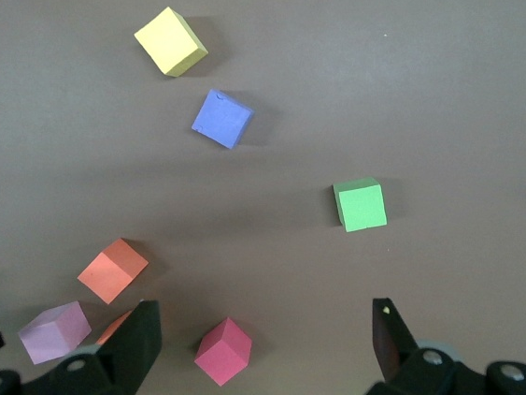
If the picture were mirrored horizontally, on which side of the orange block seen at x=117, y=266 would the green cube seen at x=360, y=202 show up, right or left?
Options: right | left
left
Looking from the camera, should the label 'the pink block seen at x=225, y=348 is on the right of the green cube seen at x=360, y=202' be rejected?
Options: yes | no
yes
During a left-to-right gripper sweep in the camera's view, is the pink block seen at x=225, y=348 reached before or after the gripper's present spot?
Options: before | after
before
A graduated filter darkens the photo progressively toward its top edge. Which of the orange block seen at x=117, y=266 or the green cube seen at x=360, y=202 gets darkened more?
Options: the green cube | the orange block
the green cube
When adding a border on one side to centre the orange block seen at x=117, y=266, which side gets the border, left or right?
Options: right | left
left
